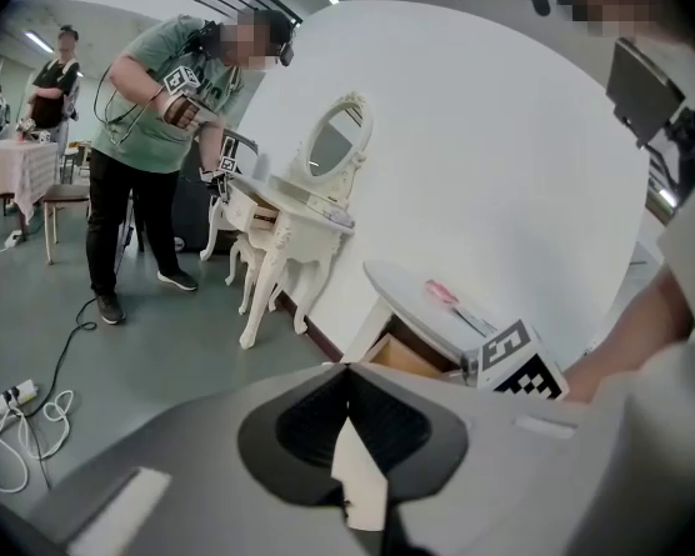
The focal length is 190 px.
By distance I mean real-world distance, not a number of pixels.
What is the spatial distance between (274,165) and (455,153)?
1471 millimetres

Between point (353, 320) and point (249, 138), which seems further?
point (249, 138)

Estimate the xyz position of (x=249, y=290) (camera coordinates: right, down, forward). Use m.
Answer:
(-0.593, 0.077, 1.066)

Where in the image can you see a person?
(149, 133)

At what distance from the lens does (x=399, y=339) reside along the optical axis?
1.473ft

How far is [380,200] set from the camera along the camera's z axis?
0.95 meters

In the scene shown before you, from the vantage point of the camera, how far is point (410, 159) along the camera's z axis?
85.3 centimetres

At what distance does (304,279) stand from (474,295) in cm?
101.6

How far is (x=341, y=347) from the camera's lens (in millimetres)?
1116

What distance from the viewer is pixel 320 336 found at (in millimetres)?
1192

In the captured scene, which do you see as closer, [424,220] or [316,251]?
[424,220]

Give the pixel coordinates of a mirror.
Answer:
(324, 161)

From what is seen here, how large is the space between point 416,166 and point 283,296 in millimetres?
1248

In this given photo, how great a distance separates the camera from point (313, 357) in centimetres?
108.9

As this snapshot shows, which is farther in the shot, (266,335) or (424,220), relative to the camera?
(266,335)

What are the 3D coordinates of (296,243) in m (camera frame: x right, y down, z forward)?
(-0.225, -0.156, 0.815)

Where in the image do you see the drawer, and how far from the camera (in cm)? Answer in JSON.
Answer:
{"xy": [415, 352], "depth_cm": 42.7}

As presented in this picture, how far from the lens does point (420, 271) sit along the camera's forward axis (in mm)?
853

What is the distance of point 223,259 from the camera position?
1.54 m

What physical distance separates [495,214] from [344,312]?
3.013 feet
